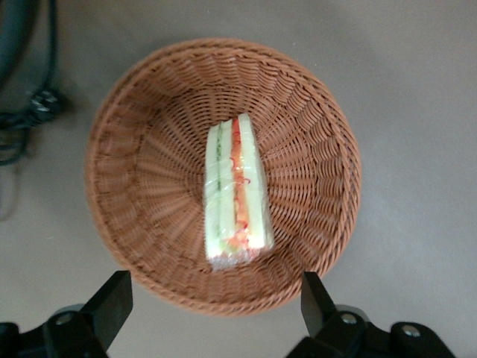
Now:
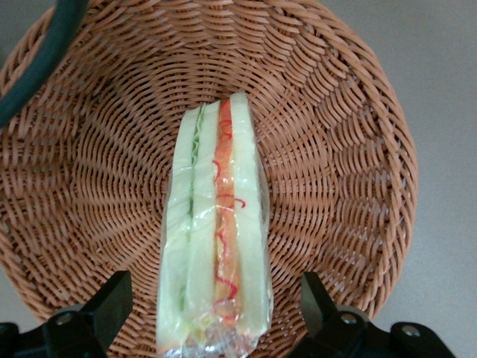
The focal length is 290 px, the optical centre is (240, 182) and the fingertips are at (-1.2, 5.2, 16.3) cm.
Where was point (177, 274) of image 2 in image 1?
[214, 219]
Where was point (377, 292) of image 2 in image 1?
[341, 235]
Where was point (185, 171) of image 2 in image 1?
[213, 165]
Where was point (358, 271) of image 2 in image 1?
[330, 224]
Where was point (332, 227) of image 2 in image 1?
[314, 198]
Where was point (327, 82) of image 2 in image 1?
[300, 102]
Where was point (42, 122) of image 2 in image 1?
[117, 142]
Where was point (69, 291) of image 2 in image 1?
[139, 253]
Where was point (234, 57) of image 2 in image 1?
[239, 88]
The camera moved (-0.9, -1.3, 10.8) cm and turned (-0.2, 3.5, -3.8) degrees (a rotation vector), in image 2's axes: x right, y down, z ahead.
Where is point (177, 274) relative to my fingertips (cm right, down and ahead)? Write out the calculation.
In image 1: (214, 219)
Lens distortion: small
Corrected for the turn = (214, 219) rotated by (0.2, -3.5, 3.8) degrees = (194, 216)
Disparity in y = 216 - 274 = -58 px
Pixels from centre = 216 - 182 = 34 px
Depth = (focal length × move down - pixels from centre × move ahead) / disparity = (290 × (-1.3) - 34 × 10.8) / (-58) = (-377 - 367.2) / (-58) = -744.2 / (-58) = 12.8 cm
Right of the camera = (x - centre x) × depth / focal length = (177 - 240) × 12.8 / 290 = -2.8 cm
Down from the camera = (y - centre y) × depth / focal length = (274 - 182) × 12.8 / 290 = 4.1 cm
Offset = (right, down, depth) - fingertips = (-2.8, 4.1, 12.8) - (-1.2, 5.2, 16.3) = (-1.6, -1.1, -3.5) cm
Between the fingers? maybe
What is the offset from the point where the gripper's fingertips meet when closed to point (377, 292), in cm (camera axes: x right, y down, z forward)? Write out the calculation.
In image 1: (341, 235)
Lens distortion: small
Corrected for the turn = (341, 235) rotated by (0.2, -3.5, 3.8) degrees = (318, 239)
Disparity in x = 318 - 377 = -59 px
Pixels from centre = 318 - 240 = 78 px
Depth = (focal length × move right - pixels from centre × move ahead) / disparity = (290 × (-0.9) - 78 × 10.8) / (-59) = (-261 - 842.4) / (-59) = -1103.4 / (-59) = 18.7 cm
Right of the camera = (x - centre x) × depth / focal length = (377 - 240) × 18.7 / 290 = 8.8 cm
Down from the camera = (y - centre y) × depth / focal length = (292 - 182) × 18.7 / 290 = 7.1 cm
Offset = (right, down, depth) - fingertips = (8.8, 7.1, 18.7) - (-1.2, 5.2, 16.3) = (10.0, 1.9, 2.4) cm
Between the fingers? no
